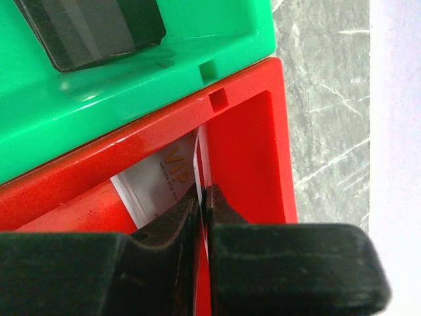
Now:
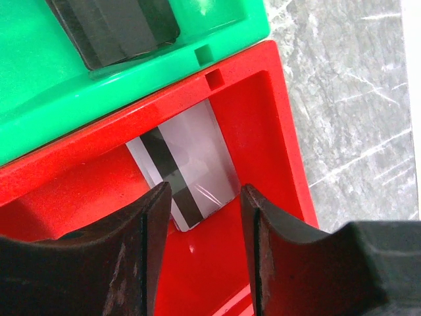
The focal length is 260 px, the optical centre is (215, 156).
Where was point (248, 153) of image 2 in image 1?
[233, 168]
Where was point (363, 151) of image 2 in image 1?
[330, 159]
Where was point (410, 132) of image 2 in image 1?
[369, 141]
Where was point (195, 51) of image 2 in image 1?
[199, 66]
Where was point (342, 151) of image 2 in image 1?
[312, 159]
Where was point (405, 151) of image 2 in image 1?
[363, 159]
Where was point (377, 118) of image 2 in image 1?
[344, 128]
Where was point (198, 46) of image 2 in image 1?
[202, 61]
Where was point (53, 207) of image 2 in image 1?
hidden
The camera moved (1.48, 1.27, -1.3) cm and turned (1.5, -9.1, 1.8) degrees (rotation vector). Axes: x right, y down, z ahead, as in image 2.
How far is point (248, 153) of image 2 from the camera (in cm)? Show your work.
Same point in image 1: (233, 168)
Lens distortion: small
With the camera's turn undone = (233, 168) rotated by (-1.5, 9.1, -1.8) degrees = (276, 174)
Disparity in x = 276 - 248 = 28 px
Pixels from centre = 276 - 215 = 61 px
Depth = (focal length * move right - pixels from centre * move ahead) / disparity = (260 * 1.48 - 61 * (-1.3)) / 28 = (384.8 - (-79.3)) / 28 = 464.1 / 28 = 16.6 cm
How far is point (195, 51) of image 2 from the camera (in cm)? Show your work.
Same point in image 1: (199, 66)
Lens distortion: small
With the camera's turn undone = (199, 66) rotated by (-1.5, 9.1, -1.8) degrees = (238, 73)
Disparity in x = 238 - 195 = 43 px
Pixels from centre = 238 - 215 = 23 px
Depth = (focal length * move right - pixels from centre * move ahead) / disparity = (260 * 1.48 - 23 * (-1.3)) / 43 = (384.8 - (-29.9)) / 43 = 414.7 / 43 = 9.6 cm
